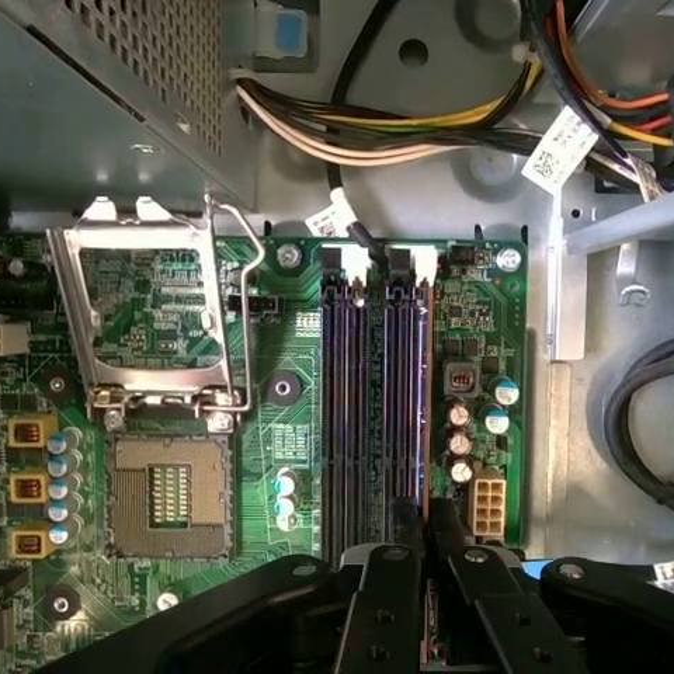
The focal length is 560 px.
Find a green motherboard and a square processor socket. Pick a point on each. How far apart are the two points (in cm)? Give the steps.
Green motherboard: pixel (77, 527), depth ~ 18.5 cm
Square processor socket: pixel (170, 483), depth ~ 18.4 cm
Difference in the image plane ~ 3.5 cm
Depth difference = 18.5 - 18.4 = 0.1 cm
Distance = sqrt(difference in the image plane**2 + depth difference**2) = sqrt(3.5**2 + 0.1**2) = 3.5 cm
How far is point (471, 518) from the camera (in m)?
0.177
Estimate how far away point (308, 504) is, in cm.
18.7
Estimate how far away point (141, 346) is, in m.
0.182
